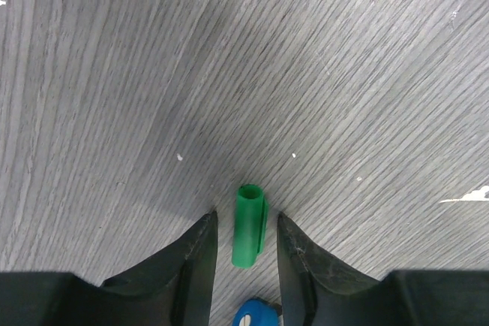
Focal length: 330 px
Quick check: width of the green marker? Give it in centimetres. 1.4 cm.
